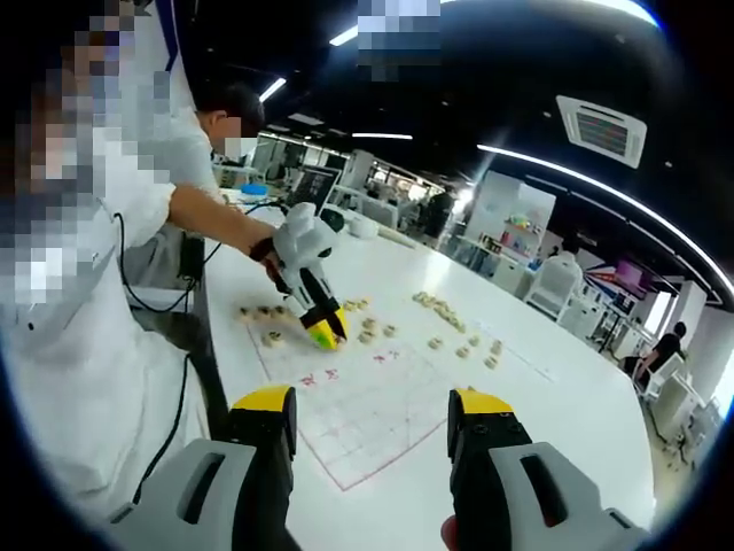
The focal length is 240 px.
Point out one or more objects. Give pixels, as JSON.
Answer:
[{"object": "square ceiling vent", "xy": [601, 129]}]

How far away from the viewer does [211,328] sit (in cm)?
29.4

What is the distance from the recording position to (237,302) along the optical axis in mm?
376

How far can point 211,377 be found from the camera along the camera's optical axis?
10.25 inches

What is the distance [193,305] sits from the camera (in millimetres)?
419

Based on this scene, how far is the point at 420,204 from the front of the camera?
493.8 centimetres

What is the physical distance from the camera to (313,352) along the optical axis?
332 millimetres

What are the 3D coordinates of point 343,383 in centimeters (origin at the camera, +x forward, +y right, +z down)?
(29.5, -3.5, 13.4)

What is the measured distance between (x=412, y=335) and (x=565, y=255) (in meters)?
2.678

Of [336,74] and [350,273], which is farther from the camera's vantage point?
[336,74]

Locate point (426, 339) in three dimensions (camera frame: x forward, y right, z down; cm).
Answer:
(46.2, 10.9, 11.5)

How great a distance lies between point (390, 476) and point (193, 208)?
19.02 inches

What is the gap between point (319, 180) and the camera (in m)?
0.912

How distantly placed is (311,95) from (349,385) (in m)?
4.893

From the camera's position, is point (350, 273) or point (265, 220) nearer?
point (350, 273)

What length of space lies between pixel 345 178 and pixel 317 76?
99.39 inches

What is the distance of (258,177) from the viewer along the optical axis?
4.633 meters

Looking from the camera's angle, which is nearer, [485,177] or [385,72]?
[385,72]
